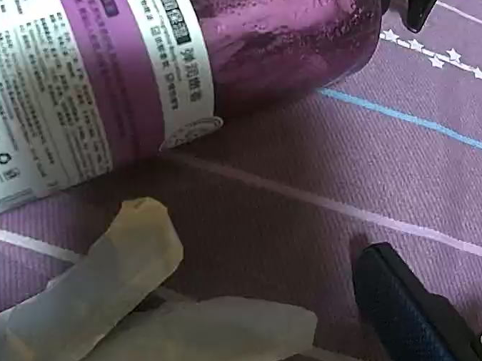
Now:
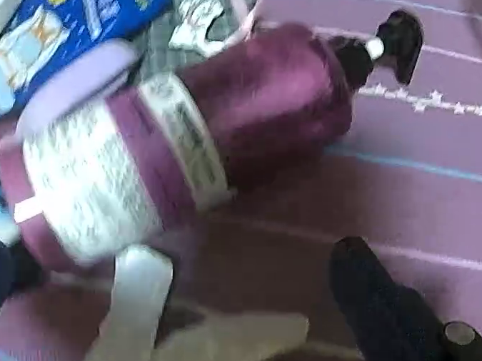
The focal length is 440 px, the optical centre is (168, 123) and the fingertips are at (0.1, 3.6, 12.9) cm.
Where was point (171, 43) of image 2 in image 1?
out of view
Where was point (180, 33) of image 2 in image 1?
out of view
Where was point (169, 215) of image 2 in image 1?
[124, 144]
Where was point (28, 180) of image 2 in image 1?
out of view
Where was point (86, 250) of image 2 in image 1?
out of view
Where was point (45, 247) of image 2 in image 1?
out of view
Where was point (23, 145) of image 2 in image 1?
out of view
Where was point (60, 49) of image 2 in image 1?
out of view
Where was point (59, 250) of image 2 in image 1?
out of view
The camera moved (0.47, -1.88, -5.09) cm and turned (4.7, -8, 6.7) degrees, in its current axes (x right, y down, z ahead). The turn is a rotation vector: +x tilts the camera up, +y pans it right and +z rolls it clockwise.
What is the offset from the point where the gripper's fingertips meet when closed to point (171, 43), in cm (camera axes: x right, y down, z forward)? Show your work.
In image 1: out of view, so can't triangulate
Estimated depth ≈ 20.3 cm
Right of the camera = (x - centre x) × depth / focal length = (171 - 168) × 20.3 / 440 = 0.1 cm
Down from the camera = (y - centre y) × depth / focal length = (43 - 123) × 20.3 / 440 = -3.7 cm
From the fingertips = (right, down, depth) - fingertips = (0.1, -3.7, 20.3) - (0.1, 3.6, 12.9) = (0.0, -7.3, 7.4) cm
Between the fingers? no
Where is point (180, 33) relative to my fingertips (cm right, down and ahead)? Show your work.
In image 1: out of view, so can't triangulate
Estimated depth ≈ 20.4 cm
Right of the camera = (x - centre x) × depth / focal length = (180 - 168) × 20.4 / 440 = 0.6 cm
Down from the camera = (y - centre y) × depth / focal length = (33 - 123) × 20.4 / 440 = -4.2 cm
From the fingertips = (right, down, depth) - fingertips = (0.6, -4.2, 20.4) - (0.1, 3.6, 12.9) = (0.5, -7.8, 7.5) cm
Between the fingers? no
